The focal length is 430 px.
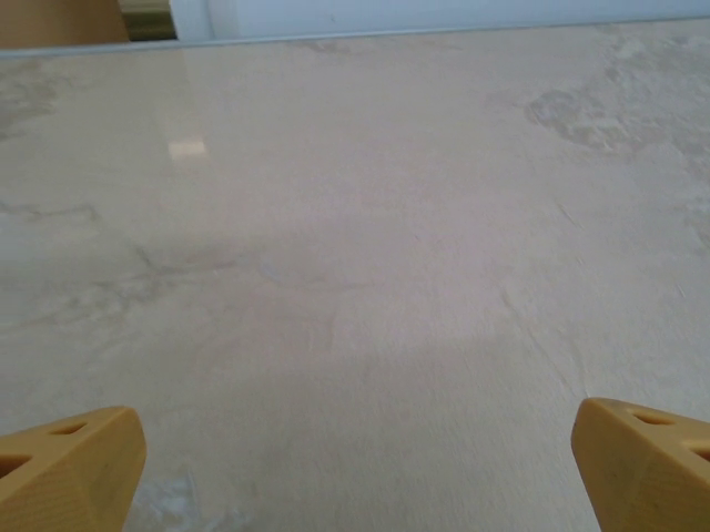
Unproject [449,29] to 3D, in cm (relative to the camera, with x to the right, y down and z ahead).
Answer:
(9.2, -21.7, 39.7)

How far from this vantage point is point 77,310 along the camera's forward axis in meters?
0.192

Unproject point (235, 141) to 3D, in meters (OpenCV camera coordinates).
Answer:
(-0.074, -0.078, 0.277)

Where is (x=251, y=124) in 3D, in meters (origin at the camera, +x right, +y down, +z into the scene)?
(-0.067, -0.093, 0.290)

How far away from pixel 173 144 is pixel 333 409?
0.656 ft

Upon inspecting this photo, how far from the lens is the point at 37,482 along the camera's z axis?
2.56 inches

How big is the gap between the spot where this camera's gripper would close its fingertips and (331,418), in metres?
0.075

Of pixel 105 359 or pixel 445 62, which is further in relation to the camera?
pixel 445 62

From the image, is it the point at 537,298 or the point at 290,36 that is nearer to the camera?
the point at 537,298

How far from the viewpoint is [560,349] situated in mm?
185

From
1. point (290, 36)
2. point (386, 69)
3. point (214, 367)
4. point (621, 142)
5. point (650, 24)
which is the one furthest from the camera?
point (650, 24)

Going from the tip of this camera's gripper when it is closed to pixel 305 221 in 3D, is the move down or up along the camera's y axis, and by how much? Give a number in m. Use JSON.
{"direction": "up", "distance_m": 0.057}

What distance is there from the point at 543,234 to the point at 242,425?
176 mm

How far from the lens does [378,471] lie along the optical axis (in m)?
0.152

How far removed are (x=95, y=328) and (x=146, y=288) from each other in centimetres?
2.7

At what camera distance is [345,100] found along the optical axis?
12.27 inches

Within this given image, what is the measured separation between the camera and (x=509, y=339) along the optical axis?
0.616ft

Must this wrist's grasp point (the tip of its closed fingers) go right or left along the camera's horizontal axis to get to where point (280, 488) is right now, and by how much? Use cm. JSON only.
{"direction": "left", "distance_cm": 2.5}

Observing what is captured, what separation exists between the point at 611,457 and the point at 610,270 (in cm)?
15.9

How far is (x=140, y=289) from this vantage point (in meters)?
0.201

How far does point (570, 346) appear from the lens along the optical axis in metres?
0.186

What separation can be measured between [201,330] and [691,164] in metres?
0.309

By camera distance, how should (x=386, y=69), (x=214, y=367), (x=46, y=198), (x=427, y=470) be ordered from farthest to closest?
(x=386, y=69) > (x=46, y=198) > (x=214, y=367) > (x=427, y=470)

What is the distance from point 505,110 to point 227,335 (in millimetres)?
249

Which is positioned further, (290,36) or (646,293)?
(290,36)

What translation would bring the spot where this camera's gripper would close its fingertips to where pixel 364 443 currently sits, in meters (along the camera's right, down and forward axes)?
(0.004, 0.032, 0.065)

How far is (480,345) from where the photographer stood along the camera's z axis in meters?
0.186
